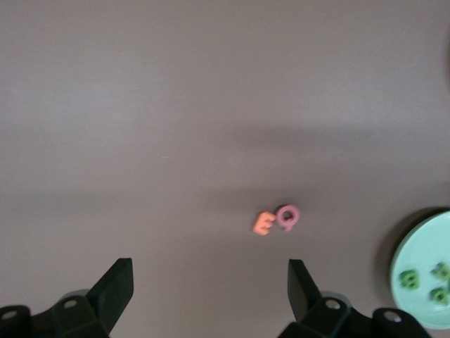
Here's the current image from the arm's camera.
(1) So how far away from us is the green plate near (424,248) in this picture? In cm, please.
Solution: 43.1 cm.
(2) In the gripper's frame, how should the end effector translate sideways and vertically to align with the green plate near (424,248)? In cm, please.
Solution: Right: 32.4 cm / down: 8.3 cm.
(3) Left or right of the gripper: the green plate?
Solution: Right.
